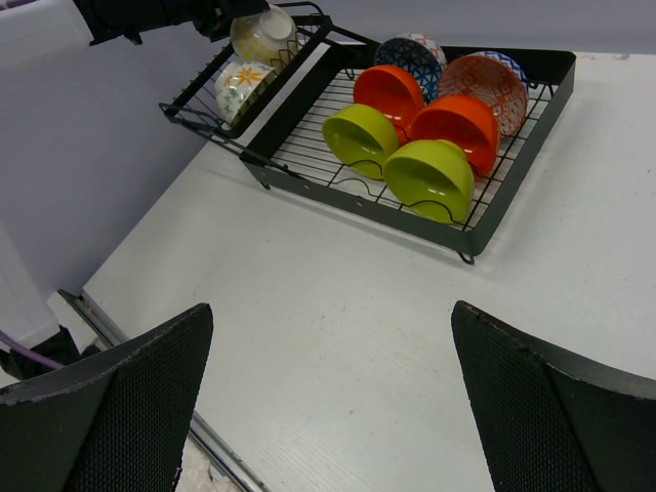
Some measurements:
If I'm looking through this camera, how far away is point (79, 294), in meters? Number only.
0.779
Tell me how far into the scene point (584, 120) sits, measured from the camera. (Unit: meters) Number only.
0.500
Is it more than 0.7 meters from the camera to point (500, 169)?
no
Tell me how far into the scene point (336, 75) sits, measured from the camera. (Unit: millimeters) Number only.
734
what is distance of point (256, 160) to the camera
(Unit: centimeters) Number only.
60.6
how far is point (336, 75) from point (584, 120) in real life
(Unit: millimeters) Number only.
420
